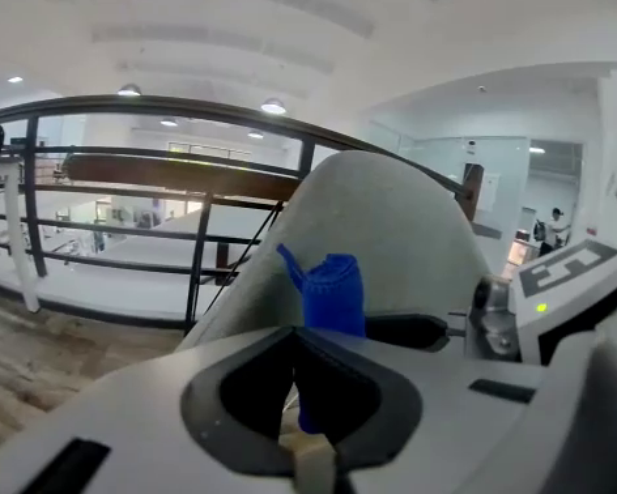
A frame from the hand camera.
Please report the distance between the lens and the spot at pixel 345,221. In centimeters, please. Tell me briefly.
The z-distance from the camera to the spot at pixel 345,221 is 20.0 cm.

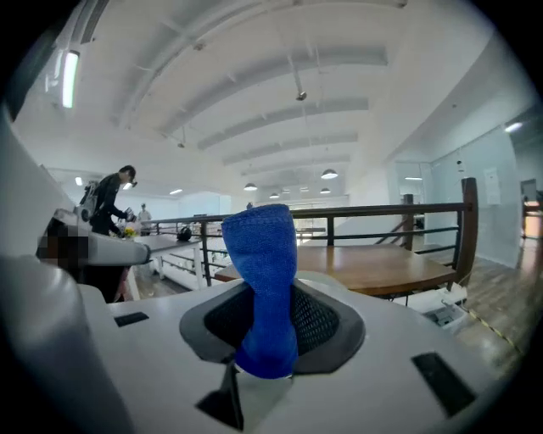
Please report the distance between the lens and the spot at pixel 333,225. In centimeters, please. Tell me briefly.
The z-distance from the camera to the spot at pixel 333,225 is 95.6 cm.

